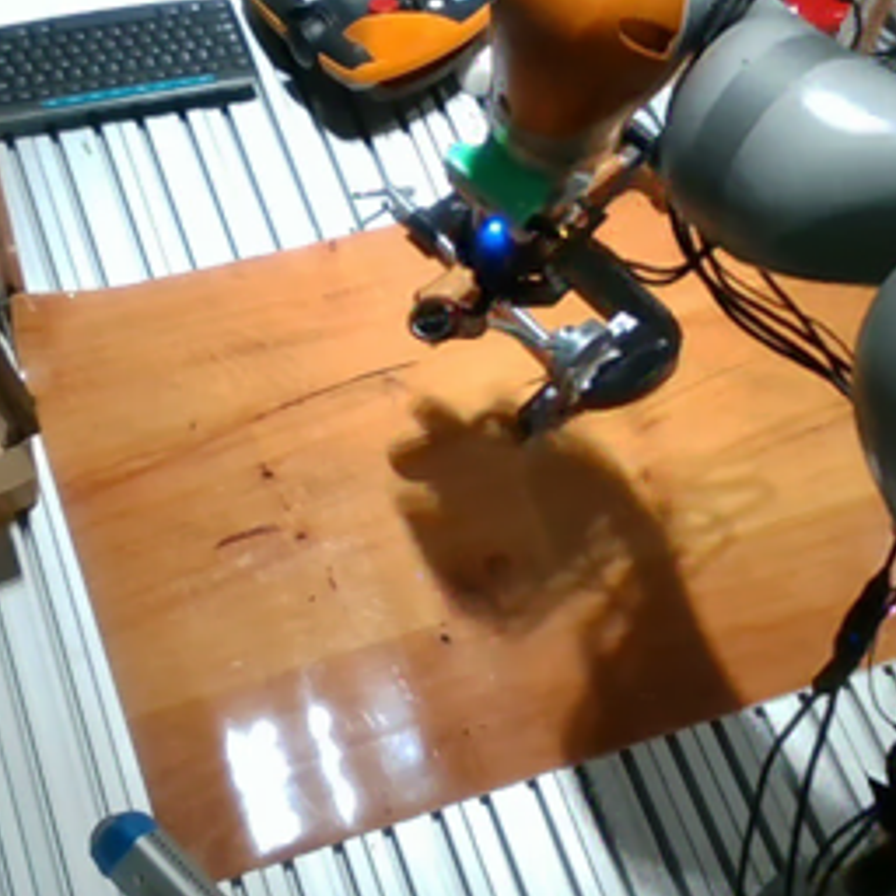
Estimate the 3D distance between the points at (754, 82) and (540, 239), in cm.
36.6
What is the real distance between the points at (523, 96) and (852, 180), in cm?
28.0
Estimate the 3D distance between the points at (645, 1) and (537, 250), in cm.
29.4
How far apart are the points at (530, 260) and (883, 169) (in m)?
0.45
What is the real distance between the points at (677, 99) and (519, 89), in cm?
16.4
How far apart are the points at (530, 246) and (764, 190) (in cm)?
38.3
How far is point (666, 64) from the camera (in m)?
1.05
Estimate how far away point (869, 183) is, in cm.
87.5
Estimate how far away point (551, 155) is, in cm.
112.7
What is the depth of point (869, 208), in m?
0.88
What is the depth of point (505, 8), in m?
1.03
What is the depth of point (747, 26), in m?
0.93
